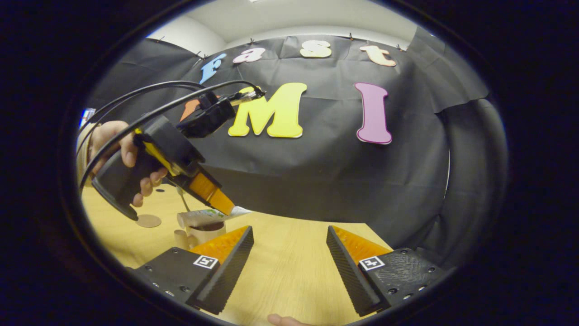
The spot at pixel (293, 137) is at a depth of 55.6 cm.
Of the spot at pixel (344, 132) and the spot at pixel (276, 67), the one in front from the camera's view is the spot at pixel (344, 132).
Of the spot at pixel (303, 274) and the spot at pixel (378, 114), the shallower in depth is the spot at pixel (303, 274).
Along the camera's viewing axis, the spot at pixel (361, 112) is 48.3 cm out.
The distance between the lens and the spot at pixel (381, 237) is 46.5 cm.
